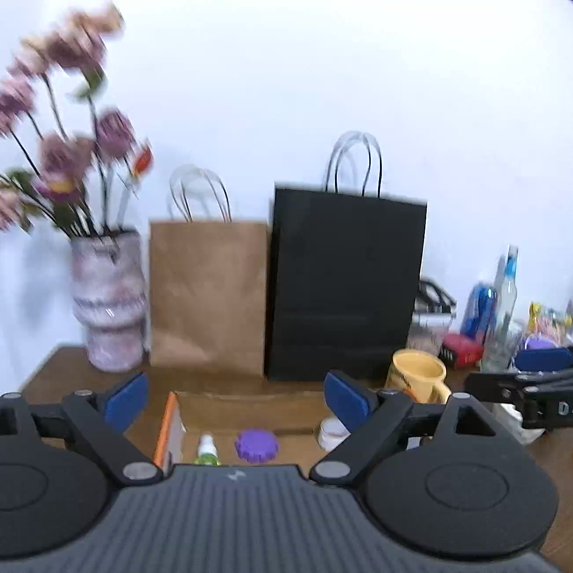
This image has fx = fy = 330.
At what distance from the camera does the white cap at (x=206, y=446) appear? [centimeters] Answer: 36.9 centimeters
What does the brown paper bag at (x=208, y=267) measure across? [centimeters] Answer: 20.8 centimeters
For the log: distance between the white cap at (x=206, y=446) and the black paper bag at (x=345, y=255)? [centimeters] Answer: 35.1 centimeters
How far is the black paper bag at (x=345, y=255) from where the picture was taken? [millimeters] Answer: 503 millimeters
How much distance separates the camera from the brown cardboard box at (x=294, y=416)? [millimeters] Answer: 418 millimeters
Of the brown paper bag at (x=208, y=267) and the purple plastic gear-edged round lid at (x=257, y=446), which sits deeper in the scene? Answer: The brown paper bag
